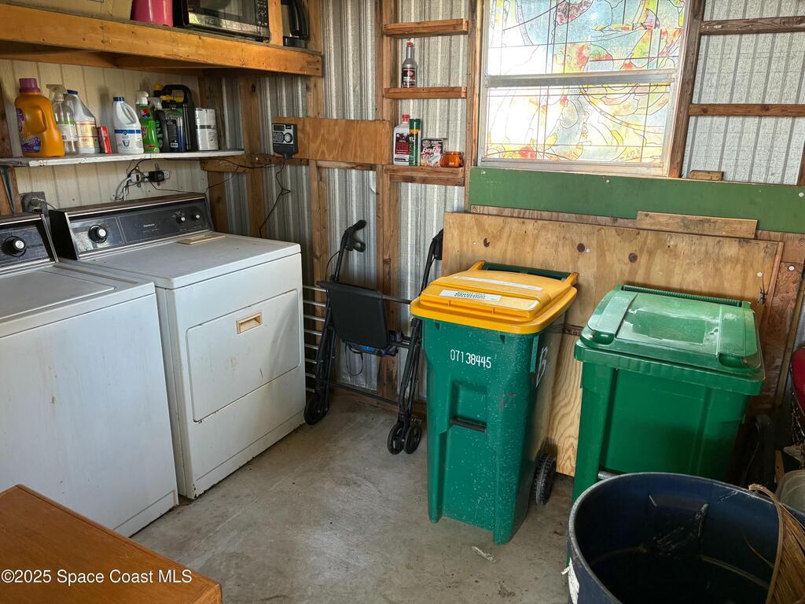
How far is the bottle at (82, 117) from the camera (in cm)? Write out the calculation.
Endpoints: (76, 90), (91, 154)
Actual size ≈ 29.2 cm
Apparent size = √((91 - 76)² + (154 - 90)²) = 66 px
Focal length ≈ 600 px
Distance = focal length × actual size / apparent size = 600 × 29.2 / 66 = 265.5 cm
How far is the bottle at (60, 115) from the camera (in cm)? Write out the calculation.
Endpoints: (56, 84), (73, 154)
Actual size ≈ 30.7 cm
Apparent size = √((73 - 56)² + (154 - 84)²) = 72 px
Distance = focal length × actual size / apparent size = 600 × 30.7 / 72 = 255.8 cm
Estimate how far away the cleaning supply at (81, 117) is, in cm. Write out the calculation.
Endpoints: (76, 90), (91, 154)
Actual size ≈ 29.2 cm
Apparent size = √((91 - 76)² + (154 - 90)²) = 66 px
Distance = focal length × actual size / apparent size = 600 × 29.2 / 66 = 265.5 cm
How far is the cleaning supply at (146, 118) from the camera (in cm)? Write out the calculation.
Endpoints: (141, 91), (153, 153)
Actual size ≈ 30.4 cm
Apparent size = √((153 - 141)² + (153 - 91)²) = 63 px
Distance = focal length × actual size / apparent size = 600 × 30.4 / 63 = 289.5 cm
